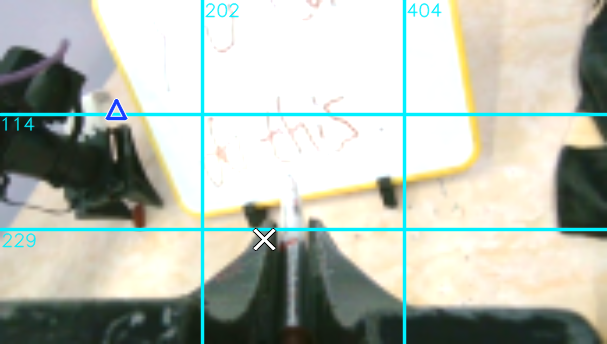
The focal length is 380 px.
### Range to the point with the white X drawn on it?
12.0 cm

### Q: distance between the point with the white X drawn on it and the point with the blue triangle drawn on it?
74.4 cm

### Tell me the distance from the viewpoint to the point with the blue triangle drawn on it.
75.6 cm

